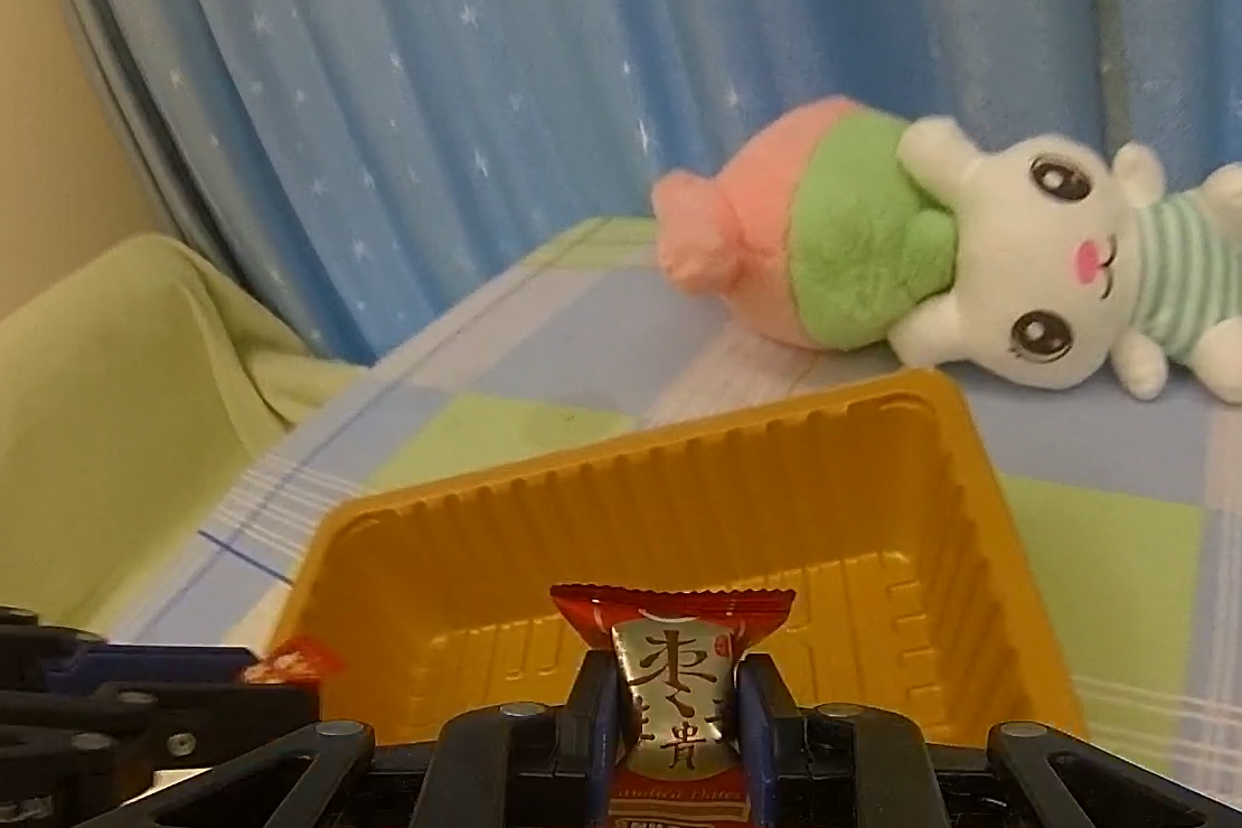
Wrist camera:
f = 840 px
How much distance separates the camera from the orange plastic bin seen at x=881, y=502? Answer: roughly 12.5 inches
